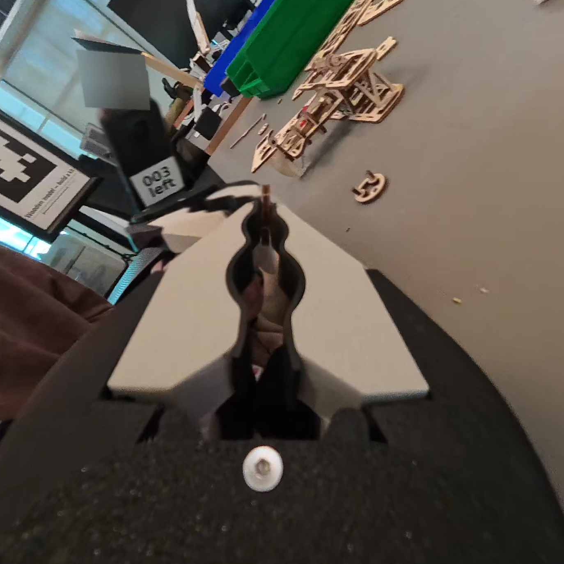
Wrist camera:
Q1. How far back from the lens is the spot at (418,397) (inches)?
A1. approximately 2.7 inches

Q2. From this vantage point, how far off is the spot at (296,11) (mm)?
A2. approximately 535 millimetres

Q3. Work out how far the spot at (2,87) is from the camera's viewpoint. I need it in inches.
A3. approximately 158.5 inches

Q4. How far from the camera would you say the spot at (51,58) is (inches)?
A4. approximately 158.3 inches

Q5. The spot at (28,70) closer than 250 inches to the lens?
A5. yep

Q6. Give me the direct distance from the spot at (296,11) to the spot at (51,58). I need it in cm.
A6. approximately 536.9 centimetres

